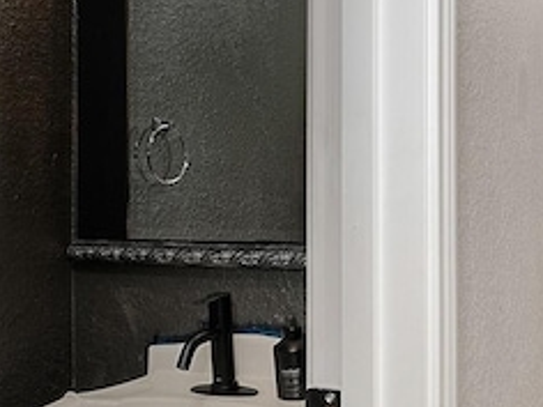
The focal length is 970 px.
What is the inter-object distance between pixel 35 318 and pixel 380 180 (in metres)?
1.28

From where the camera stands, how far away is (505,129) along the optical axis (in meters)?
1.29

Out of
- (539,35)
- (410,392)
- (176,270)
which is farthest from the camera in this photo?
(176,270)

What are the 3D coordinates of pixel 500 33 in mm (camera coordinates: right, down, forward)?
(299, -222, 1269)

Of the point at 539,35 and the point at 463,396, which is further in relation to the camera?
the point at 539,35

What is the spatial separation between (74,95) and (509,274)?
1.14m

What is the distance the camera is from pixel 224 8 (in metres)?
2.00

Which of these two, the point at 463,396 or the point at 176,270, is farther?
the point at 176,270

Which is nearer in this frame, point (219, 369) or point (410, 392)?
point (410, 392)

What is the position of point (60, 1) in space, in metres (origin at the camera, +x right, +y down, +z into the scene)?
(-0.45, -0.43, 2.07)

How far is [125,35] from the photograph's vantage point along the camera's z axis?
208 centimetres

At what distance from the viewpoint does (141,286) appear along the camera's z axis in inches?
79.5

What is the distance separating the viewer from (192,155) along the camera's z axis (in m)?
2.02

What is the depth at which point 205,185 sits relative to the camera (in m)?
2.00

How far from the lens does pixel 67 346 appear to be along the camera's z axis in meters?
2.08

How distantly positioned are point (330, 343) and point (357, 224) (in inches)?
4.8

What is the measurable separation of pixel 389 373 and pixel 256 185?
1090mm

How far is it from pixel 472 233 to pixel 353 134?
236 millimetres

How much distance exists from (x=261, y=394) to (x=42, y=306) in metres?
0.51

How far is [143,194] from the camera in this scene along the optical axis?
6.71 ft

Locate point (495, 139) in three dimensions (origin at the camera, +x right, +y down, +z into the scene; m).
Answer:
(0.28, -0.08, 1.22)

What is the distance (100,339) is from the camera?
81.4 inches

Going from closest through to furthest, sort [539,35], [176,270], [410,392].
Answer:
[410,392] < [539,35] < [176,270]
